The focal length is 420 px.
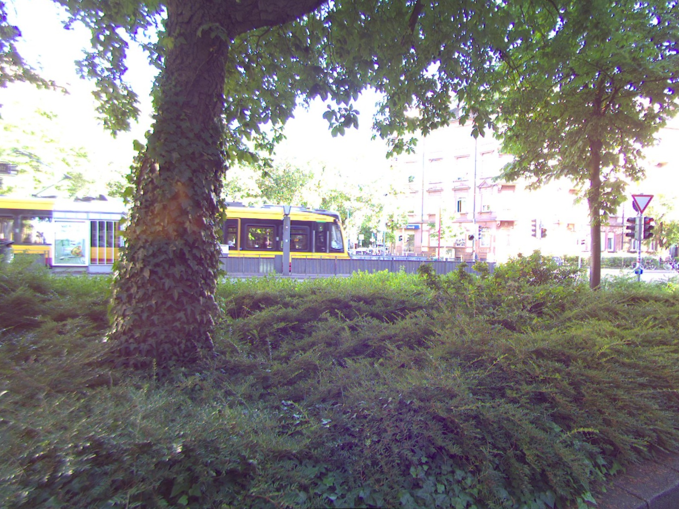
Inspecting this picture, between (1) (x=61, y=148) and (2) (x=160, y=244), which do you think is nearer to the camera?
(2) (x=160, y=244)

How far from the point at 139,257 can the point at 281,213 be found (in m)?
18.7

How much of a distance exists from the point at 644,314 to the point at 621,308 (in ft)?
1.30

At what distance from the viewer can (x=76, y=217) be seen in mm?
17960

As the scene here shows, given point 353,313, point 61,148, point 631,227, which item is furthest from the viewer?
point 61,148

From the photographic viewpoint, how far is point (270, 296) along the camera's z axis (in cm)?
578

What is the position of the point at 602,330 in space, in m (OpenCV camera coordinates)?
(2.56, 0.71, 3.95)

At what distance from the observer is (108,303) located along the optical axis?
3.33 m

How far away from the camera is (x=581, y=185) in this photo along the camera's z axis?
9.46 meters

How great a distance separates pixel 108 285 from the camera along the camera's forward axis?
3302 mm

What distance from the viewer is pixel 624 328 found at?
4129mm

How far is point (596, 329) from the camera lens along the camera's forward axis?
399cm

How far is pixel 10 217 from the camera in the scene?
1949 cm

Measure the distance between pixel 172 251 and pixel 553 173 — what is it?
7.71m

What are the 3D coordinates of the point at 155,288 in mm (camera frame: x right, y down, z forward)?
(-1434, 257, 3329)

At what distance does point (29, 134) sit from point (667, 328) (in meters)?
41.2

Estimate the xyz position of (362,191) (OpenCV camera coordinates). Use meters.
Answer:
(2.03, -5.31, 36.71)

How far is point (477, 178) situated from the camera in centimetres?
4588

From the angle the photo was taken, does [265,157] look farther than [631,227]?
No

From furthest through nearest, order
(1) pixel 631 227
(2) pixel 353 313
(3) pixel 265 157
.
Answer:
(1) pixel 631 227 → (3) pixel 265 157 → (2) pixel 353 313

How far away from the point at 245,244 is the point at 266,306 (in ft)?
55.7

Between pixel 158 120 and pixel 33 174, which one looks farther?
pixel 33 174

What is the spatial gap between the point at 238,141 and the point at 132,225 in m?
1.34
